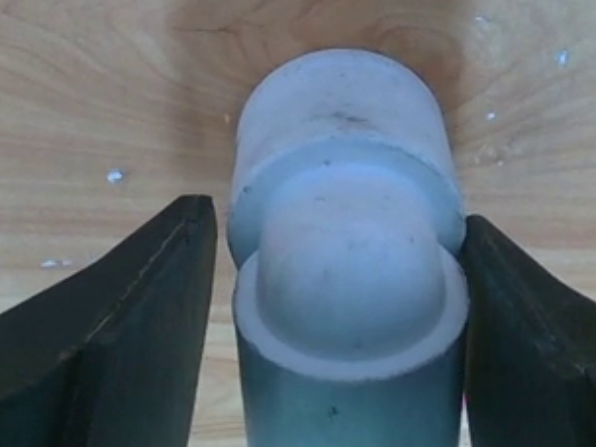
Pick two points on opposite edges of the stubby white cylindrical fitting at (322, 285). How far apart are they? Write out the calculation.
Real size ≈ 3.1 cm
Endpoints: (236, 290), (461, 279)
Apparent size = √((461 − 236)² + (290 − 279)²) = 225 px
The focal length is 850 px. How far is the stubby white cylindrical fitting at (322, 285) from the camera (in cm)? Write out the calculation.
Depth = focal length × real size ÷ apparent size = 850 × 3.1 ÷ 225 = 11.7 cm
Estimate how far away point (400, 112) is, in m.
0.135
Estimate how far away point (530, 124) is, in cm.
15.4
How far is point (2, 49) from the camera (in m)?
0.144
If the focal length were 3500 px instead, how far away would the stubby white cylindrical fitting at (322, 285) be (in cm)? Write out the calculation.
Depth = focal length × real size ÷ apparent size = 3500 × 3.1 ÷ 225 = 48.2 cm
